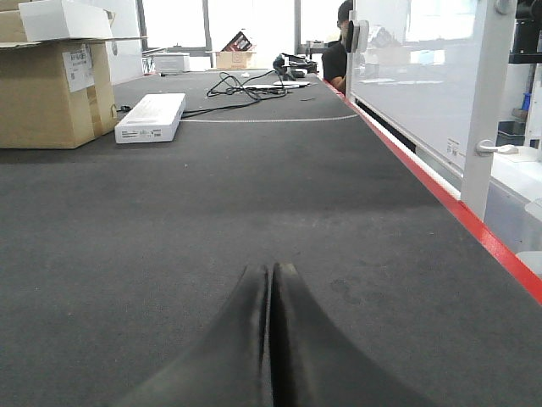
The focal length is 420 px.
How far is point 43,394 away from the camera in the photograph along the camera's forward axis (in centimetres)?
32.3

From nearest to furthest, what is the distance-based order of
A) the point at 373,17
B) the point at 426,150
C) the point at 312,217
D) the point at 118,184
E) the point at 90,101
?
the point at 312,217 → the point at 118,184 → the point at 426,150 → the point at 90,101 → the point at 373,17

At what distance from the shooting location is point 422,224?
58.7 centimetres

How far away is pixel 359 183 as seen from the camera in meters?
0.751

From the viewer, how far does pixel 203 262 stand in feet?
1.647

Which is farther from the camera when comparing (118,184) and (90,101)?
(90,101)

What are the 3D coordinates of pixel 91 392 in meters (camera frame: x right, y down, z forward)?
(-0.137, 0.155, 0.325)

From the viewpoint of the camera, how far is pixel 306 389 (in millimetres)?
63

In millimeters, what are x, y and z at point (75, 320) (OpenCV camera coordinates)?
(-187, 125, 406)

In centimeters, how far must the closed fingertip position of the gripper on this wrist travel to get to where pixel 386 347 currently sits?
28.2

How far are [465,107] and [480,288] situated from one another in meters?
0.350

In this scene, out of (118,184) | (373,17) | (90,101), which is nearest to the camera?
(118,184)

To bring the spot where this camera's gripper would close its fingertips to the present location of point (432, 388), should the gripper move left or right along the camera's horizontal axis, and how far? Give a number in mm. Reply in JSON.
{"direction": "right", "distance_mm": 123}

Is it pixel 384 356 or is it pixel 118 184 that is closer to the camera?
pixel 384 356

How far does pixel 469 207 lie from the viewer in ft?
2.174

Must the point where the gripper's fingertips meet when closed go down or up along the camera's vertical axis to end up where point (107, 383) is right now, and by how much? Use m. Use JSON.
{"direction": "down", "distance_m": 0.122}

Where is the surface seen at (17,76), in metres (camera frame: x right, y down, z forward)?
(-0.574, -0.258, 0.958)

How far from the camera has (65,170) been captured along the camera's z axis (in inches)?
34.06

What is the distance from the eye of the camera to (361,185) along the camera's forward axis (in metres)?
0.747

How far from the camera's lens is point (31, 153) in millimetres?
1002

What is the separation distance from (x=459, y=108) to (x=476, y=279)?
35.3 centimetres

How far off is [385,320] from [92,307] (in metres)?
0.288

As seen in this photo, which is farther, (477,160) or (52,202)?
(52,202)

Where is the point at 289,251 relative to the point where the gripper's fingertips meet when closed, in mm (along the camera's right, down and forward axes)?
(23, 47, 404)

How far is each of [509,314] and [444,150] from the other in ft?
1.420

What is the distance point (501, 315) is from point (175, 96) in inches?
50.93

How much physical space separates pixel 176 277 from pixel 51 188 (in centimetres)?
42.2
